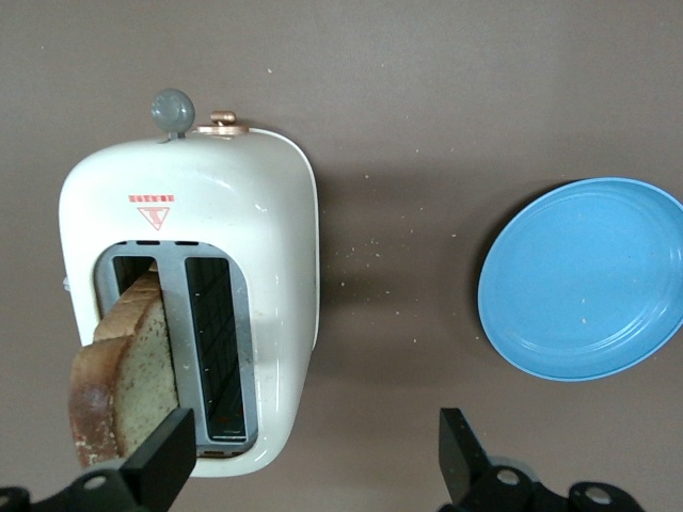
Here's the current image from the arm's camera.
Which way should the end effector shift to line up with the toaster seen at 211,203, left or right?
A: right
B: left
B
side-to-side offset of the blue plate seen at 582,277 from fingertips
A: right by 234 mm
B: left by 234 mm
A
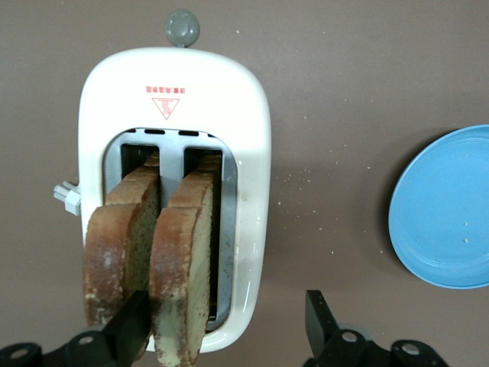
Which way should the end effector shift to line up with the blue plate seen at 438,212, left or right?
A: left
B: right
B
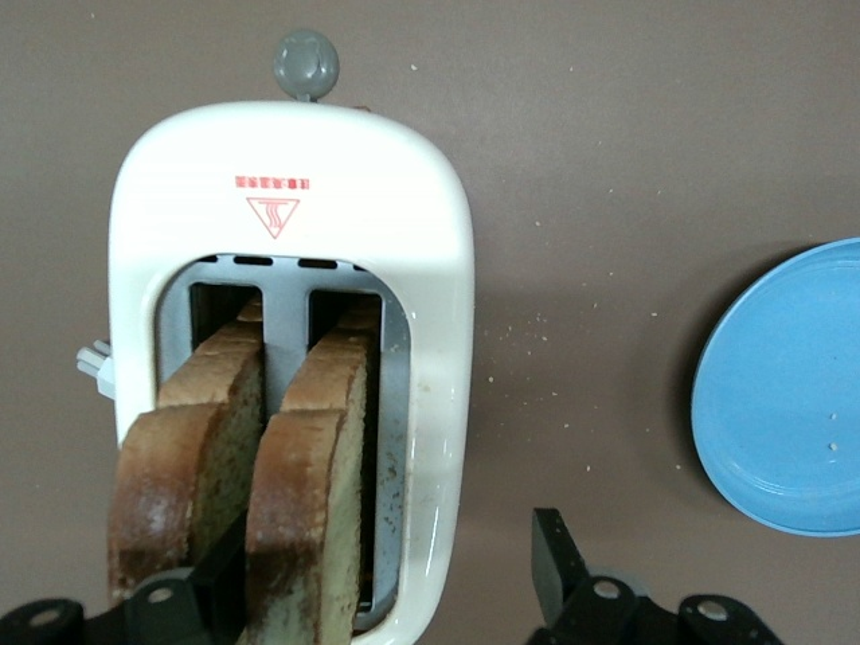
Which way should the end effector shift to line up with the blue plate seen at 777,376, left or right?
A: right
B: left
A
